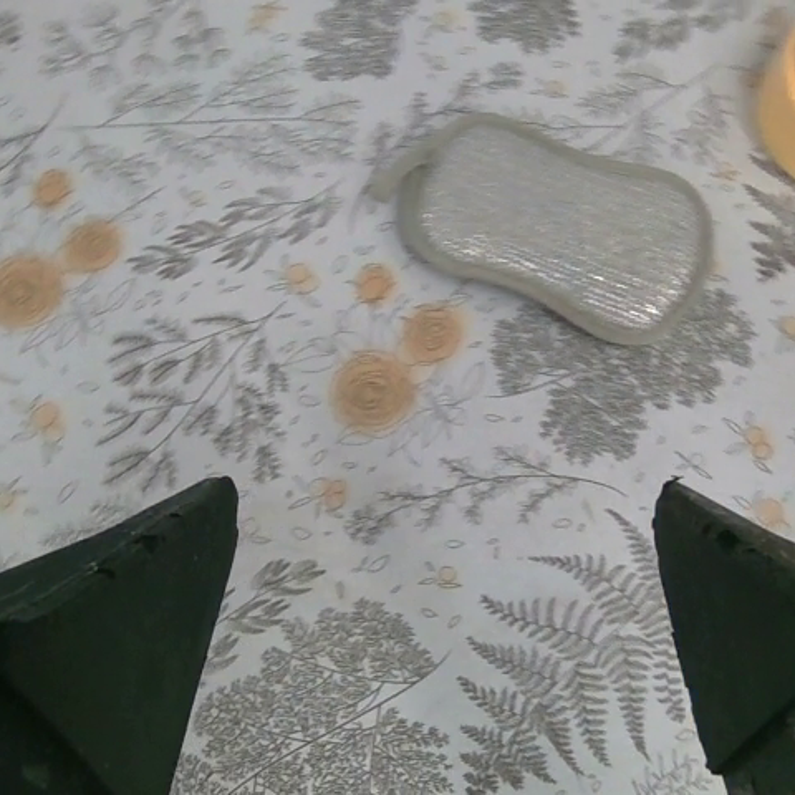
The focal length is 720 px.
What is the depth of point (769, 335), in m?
0.356
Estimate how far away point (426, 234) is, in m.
0.344
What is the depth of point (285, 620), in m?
0.325
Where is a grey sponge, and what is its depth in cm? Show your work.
Location: (557, 224)
Edge pixels: (402, 157), (703, 284)
Span in the image = √((703 - 402)² + (284 - 157)²) = 327 px
True span ≈ 15.8 cm
Distance from the camera = focal length · true span / span in the image = 720 · 15.8 / 327 = 34.8 cm
